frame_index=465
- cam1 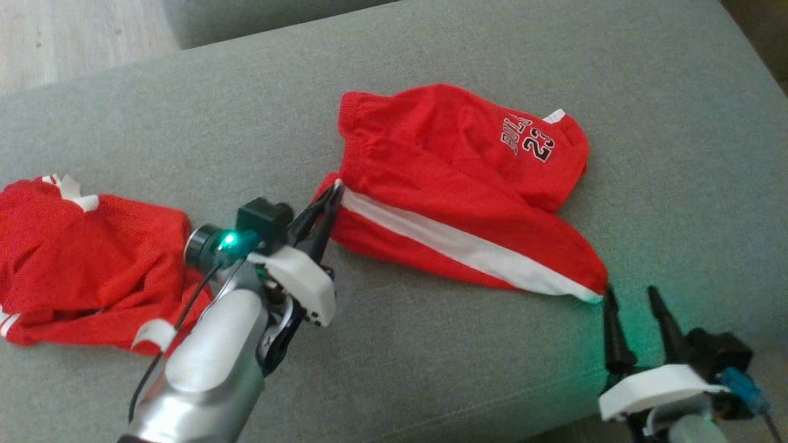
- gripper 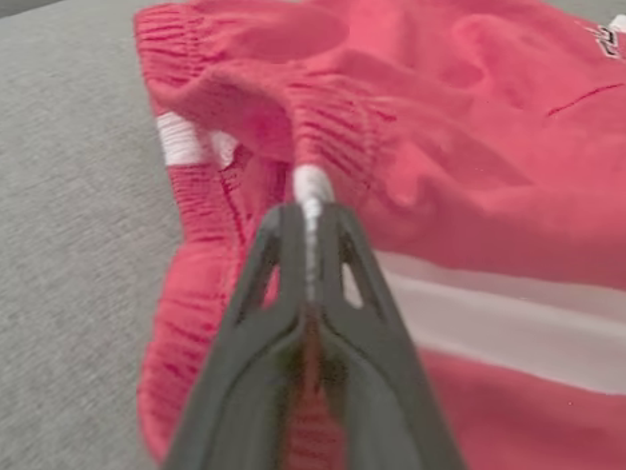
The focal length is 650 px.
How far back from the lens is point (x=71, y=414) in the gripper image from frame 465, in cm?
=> 16.4
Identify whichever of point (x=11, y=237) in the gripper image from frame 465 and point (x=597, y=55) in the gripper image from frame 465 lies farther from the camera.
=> point (x=597, y=55) in the gripper image from frame 465
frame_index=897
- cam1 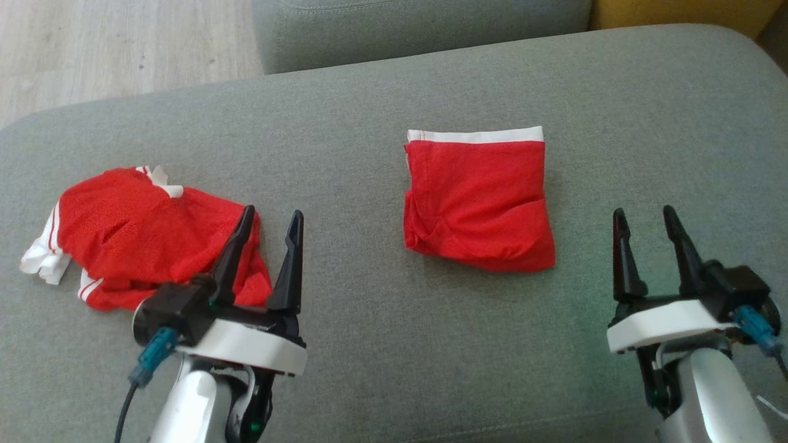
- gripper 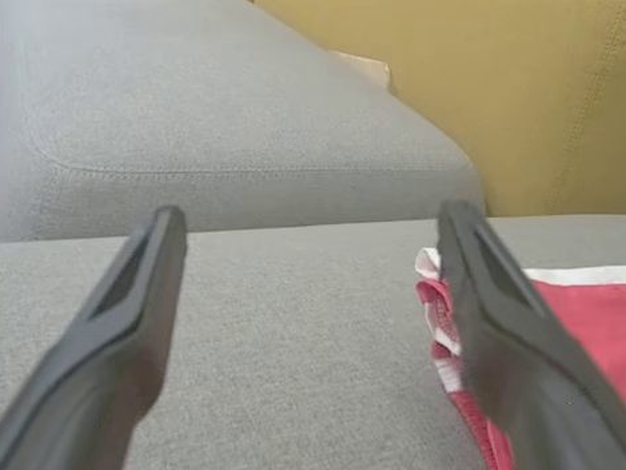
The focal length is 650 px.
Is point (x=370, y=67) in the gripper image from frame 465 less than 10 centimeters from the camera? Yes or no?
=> No.
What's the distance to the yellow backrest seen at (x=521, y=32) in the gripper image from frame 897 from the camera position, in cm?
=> 80.7
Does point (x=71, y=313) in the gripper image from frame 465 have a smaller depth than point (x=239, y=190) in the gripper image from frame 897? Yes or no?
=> Yes.
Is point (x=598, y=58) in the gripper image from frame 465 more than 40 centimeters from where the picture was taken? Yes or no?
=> No.
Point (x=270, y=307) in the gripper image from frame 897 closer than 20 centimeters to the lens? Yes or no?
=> No.
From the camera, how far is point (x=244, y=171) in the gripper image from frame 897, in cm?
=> 66.4
